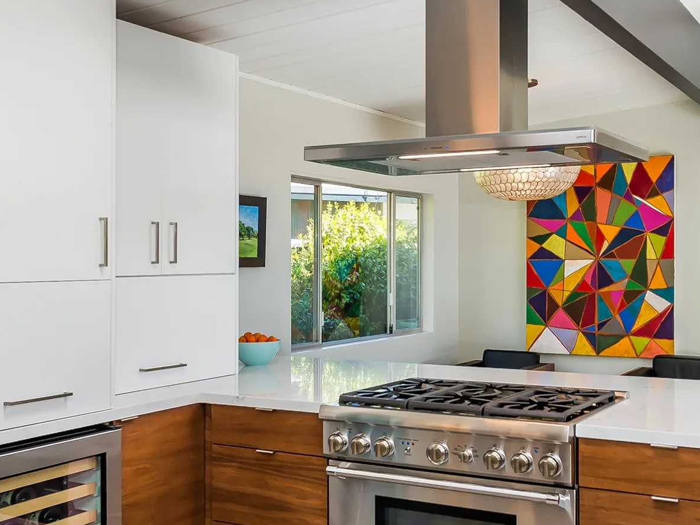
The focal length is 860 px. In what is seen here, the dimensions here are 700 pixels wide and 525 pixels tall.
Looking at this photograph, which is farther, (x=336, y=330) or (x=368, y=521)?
(x=336, y=330)

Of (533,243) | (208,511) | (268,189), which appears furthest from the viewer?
(533,243)

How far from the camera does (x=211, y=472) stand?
3.29 m

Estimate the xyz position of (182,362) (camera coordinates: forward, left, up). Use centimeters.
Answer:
(325, 61, -37)

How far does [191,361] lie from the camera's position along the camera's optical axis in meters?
3.29

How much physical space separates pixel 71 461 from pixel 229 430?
631 mm

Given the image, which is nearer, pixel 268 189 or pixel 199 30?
pixel 199 30

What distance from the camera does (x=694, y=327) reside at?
19.0ft

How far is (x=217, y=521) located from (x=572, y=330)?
3.69 metres

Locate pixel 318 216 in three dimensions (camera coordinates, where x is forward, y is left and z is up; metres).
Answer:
(5.25, 0.18, 0.27)

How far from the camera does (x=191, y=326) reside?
3.30 meters

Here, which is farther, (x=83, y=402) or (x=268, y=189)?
(x=268, y=189)

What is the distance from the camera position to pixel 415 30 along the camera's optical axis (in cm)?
398

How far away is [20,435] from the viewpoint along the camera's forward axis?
2651mm

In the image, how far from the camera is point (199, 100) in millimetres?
3380

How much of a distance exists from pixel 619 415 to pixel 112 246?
1729 mm

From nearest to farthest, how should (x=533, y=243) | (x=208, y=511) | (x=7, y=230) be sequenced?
(x=7, y=230) < (x=208, y=511) < (x=533, y=243)

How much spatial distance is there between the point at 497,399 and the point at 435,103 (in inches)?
40.7

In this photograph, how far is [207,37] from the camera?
3868 mm

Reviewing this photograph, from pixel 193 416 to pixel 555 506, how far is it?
4.73 ft

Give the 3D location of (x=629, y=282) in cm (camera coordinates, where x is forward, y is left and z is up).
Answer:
(601, -199, -14)

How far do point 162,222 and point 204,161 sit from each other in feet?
1.07

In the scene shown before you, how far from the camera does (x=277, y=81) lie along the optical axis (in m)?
4.77
